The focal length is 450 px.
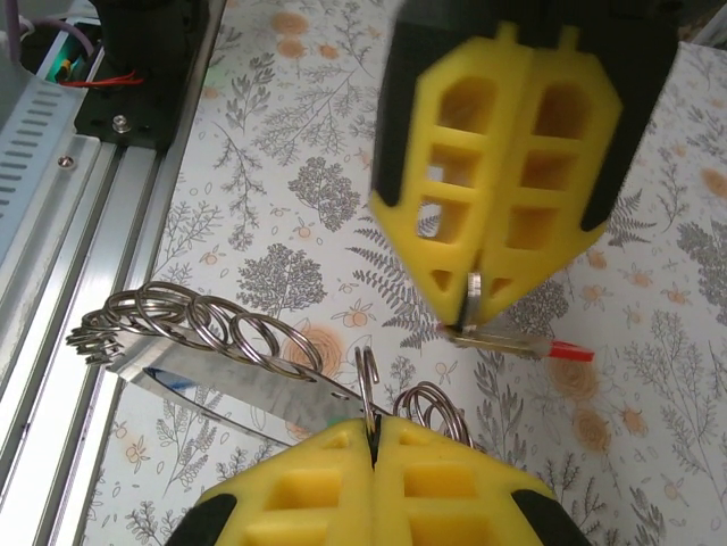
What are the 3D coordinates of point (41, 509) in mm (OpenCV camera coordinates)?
(-170, 123, 230)

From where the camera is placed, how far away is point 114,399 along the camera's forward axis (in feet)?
0.859

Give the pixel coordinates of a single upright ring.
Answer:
[364,371]

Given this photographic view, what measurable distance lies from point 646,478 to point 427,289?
305 mm

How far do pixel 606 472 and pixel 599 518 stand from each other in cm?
3.0

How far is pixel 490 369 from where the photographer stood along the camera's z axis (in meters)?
0.321

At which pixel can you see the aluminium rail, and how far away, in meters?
(68, 262), 0.296 meters

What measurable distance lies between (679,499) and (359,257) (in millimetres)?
281

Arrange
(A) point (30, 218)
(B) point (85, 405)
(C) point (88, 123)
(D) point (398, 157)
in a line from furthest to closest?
(C) point (88, 123) > (A) point (30, 218) > (B) point (85, 405) > (D) point (398, 157)

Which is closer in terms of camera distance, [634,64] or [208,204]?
[634,64]

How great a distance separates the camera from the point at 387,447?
0.249ft

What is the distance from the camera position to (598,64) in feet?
0.261

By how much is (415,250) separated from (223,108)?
0.352 metres

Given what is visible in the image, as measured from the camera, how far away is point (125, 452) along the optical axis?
24.9 centimetres

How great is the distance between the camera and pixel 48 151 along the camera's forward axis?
33.3cm

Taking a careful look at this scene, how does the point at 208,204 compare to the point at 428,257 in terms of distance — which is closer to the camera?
the point at 428,257

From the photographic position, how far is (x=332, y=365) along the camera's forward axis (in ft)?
0.979

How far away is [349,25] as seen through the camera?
0.485m

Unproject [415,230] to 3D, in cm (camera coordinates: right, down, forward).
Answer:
(1.0, -0.9, 9.5)
